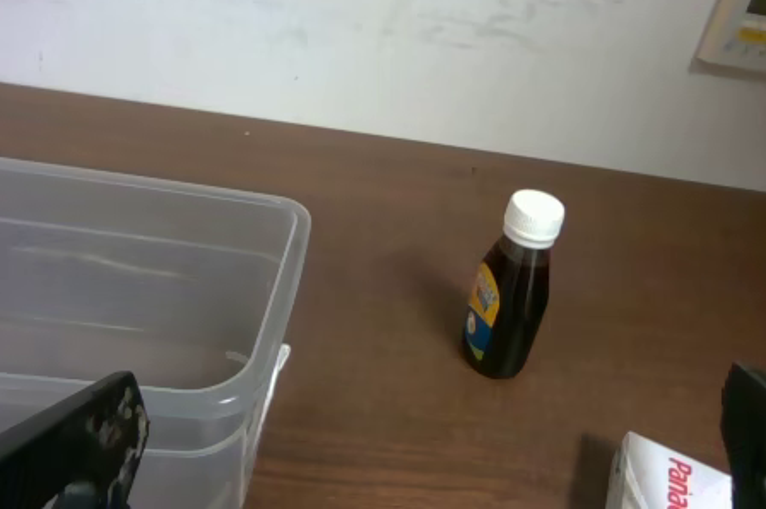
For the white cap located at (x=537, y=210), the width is 2.9 centimetres.
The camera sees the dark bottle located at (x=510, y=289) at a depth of 30.8 centimetres.
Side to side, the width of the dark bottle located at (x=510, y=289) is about 4.0 centimetres.
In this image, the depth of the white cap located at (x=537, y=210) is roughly 29.4 centimetres.
